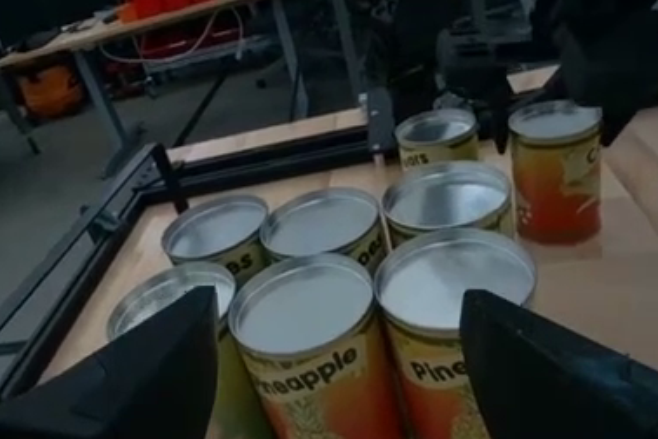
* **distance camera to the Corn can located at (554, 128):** 0.420 m
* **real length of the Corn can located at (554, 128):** 0.112 m
